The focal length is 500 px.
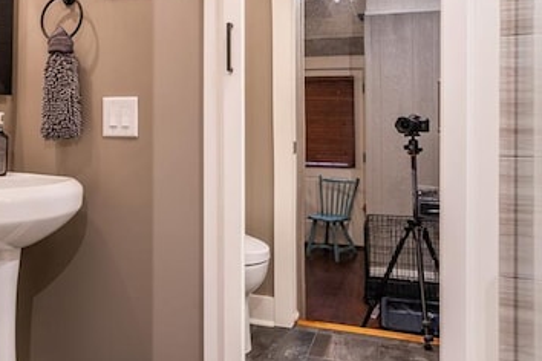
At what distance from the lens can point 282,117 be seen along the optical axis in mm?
1849

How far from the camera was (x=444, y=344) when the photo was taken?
4.81 ft

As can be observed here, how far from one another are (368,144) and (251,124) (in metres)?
0.57

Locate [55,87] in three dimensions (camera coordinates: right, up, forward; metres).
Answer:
(-0.72, 0.31, 1.57)

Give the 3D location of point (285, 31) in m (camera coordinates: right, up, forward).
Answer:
(0.05, 0.55, 1.80)

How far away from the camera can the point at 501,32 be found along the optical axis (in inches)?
53.4

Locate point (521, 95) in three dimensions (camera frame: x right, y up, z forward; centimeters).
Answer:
(63, 22, 136)

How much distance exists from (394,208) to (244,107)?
874 mm

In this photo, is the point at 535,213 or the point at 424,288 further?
the point at 424,288

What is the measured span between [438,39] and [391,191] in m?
0.71

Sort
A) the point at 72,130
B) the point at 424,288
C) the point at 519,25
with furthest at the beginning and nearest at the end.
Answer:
the point at 424,288 → the point at 72,130 → the point at 519,25

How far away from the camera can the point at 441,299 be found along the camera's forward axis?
1461 mm

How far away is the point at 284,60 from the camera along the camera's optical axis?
5.95 ft

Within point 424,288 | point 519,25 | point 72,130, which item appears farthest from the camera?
point 424,288

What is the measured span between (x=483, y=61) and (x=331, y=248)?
110 centimetres

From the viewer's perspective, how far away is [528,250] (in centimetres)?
139

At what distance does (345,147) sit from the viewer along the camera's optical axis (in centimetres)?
210

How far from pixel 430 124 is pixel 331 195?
1.98 feet

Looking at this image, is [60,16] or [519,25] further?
[60,16]

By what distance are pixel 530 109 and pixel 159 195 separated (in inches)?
42.2

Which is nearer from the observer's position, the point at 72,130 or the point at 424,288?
the point at 72,130

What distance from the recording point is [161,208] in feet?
5.28

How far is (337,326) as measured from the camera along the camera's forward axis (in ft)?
6.65
